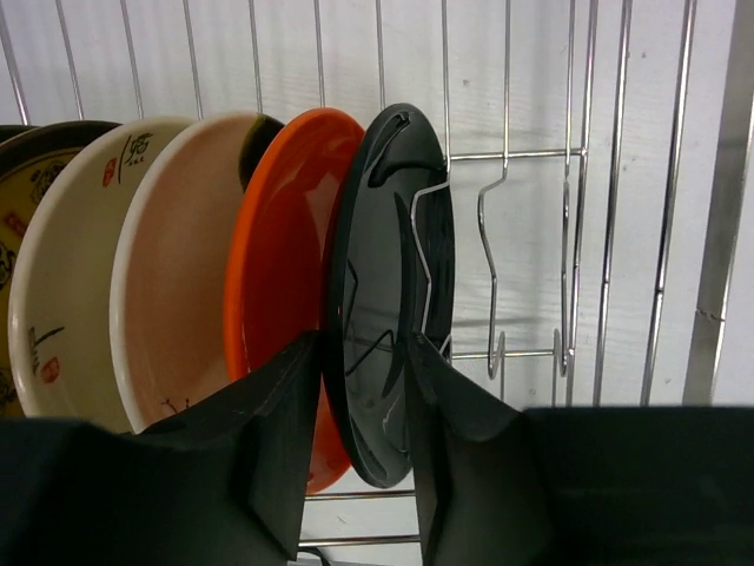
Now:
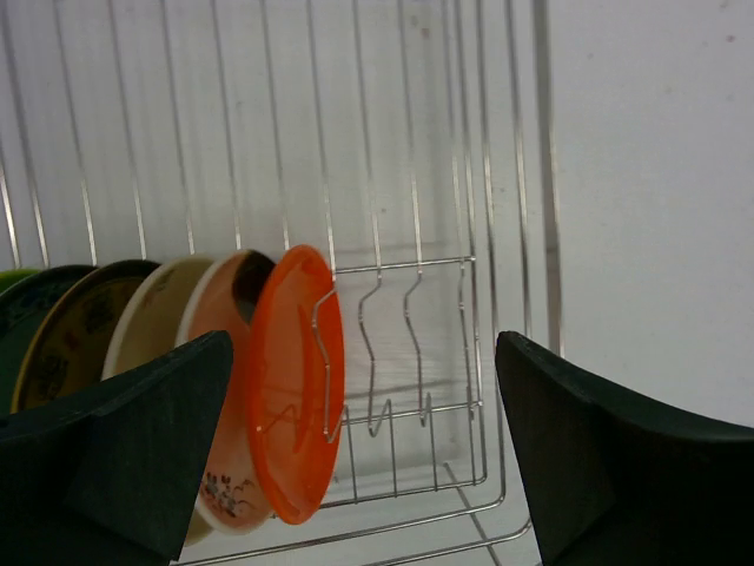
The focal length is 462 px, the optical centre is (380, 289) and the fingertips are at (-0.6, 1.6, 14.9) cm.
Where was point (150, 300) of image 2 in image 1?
[117, 175]
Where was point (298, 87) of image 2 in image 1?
out of view
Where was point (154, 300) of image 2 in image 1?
[123, 176]
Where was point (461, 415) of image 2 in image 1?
[544, 364]
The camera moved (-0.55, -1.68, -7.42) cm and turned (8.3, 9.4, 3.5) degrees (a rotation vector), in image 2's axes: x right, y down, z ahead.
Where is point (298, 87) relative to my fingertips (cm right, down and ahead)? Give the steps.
Match in image 1: out of view, so can't triangulate
Depth ≈ 31.1 cm
Right of the camera = (x − centre x) × depth / focal length = (298 − 380) × 31.1 / 462 = -5.5 cm
Down from the camera = (y − centre y) × depth / focal length = (87 − 289) × 31.1 / 462 = -13.6 cm
Offset = (right, down, depth) − fingertips = (-5.5, -13.6, 31.1) − (-0.6, 1.6, 14.9) = (-4.9, -15.2, 16.2) cm
Between the fingers? no
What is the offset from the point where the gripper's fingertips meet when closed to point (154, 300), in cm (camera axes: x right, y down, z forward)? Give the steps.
Match in image 1: (123, 176)
Lens distortion: small
Corrected for the turn = (123, 176) rotated by (-8.3, -9.4, -3.5) degrees = (15, 256)
Shift in x = 15 − 154 = -139 px
Pixels from centre = 15 − 380 = -365 px
Depth = (focal length × move right − pixels from centre × move ahead) / shift = (462 × (-0.55) − (-365) × (-7.42)) / (-139) = (-254.1 − 2708.3) / (-139) = -2962.4 / (-139) = 21.3 cm
Right of the camera = (x − centre x) × depth / focal length = (154 − 380) × 21.3 / 462 = -10.4 cm
Down from the camera = (y − centre y) × depth / focal length = (300 − 289) × 21.3 / 462 = 0.5 cm
Offset = (right, down, depth) − fingertips = (-10.4, 0.5, 21.3) − (-0.6, 1.6, 14.9) = (-9.8, -1.1, 6.4) cm
Between the fingers? no
